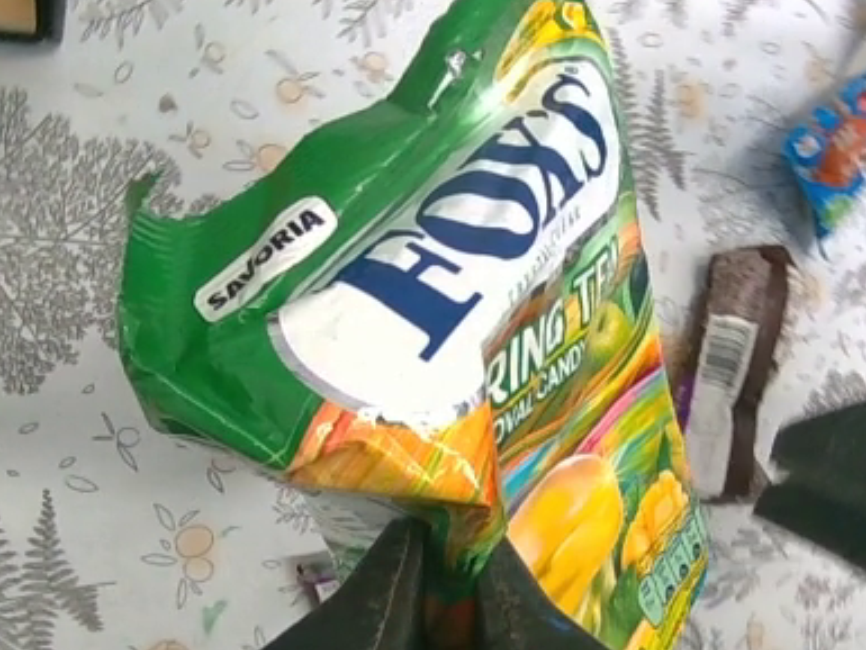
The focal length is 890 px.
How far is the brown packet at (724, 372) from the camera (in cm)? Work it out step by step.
True size ≈ 10.8 cm
Opposite edges: (709, 500), (740, 248)
Size in the image = √((740 - 709)² + (500 - 248)²) = 254 px
Distance = focal length · true size / size in the image = 890 · 10.8 / 254 = 37.8 cm
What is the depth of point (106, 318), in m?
0.280
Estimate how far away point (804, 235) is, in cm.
40.8
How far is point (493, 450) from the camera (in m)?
0.118
